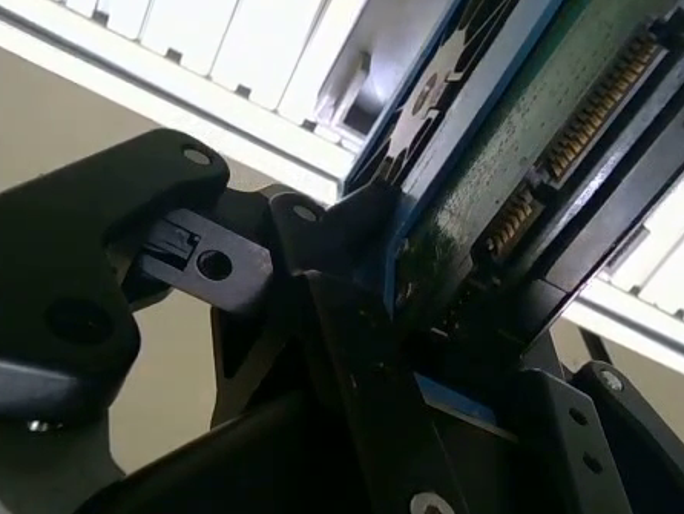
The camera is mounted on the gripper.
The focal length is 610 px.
The range from the camera to the disk seen at [549, 146] is 9.8cm.
Between the surface at [247, 37] and the surface at [302, 333], the nearer to the camera turns out to be the surface at [302, 333].
Out of the surface at [36, 114] and the surface at [537, 369], the one further from the camera is the surface at [36, 114].
The surface at [505, 200] is at a depth of 10.3cm.
Measured in 3D, the distance from the disk seen at [549, 146] to the surface at [505, 200] is 1.2cm.
The camera depth at the surface at [644, 194] is 9.4cm.
